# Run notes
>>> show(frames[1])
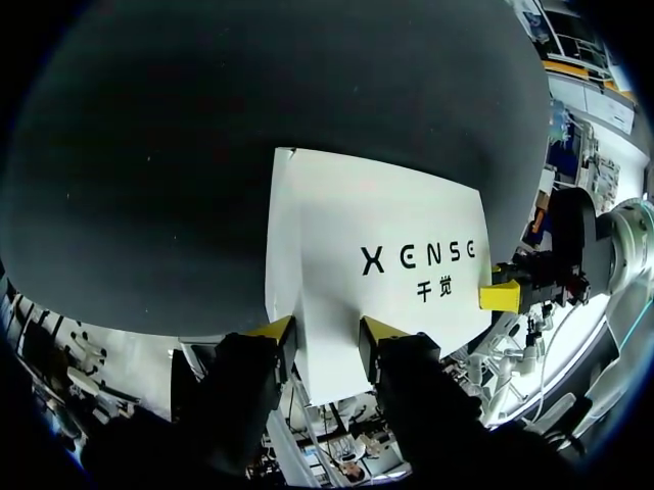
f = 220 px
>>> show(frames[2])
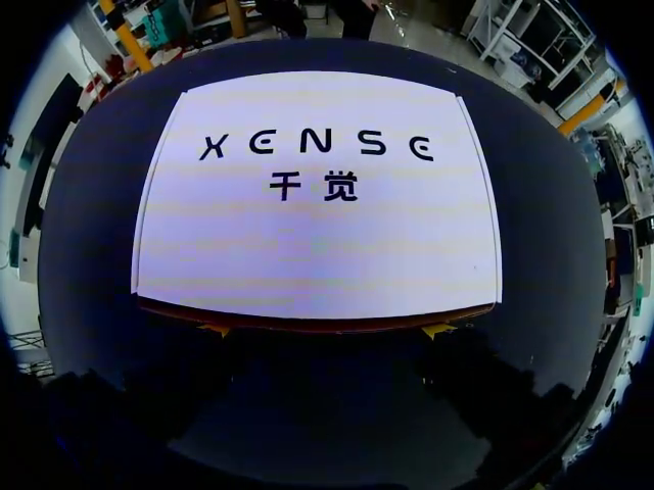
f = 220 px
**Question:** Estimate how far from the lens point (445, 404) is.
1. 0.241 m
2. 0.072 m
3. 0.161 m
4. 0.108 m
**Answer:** 4

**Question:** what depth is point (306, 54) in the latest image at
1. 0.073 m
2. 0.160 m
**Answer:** 2

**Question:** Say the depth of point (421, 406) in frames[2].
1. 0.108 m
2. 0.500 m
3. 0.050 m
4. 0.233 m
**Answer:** 1

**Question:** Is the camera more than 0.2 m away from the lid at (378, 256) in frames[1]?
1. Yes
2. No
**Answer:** 2

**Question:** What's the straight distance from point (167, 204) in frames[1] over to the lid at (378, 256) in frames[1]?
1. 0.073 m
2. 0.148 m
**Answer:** 2

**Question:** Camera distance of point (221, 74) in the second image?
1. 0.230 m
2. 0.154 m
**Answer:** 2

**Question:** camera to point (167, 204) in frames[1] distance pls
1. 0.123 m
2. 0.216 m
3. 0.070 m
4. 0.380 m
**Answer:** 1

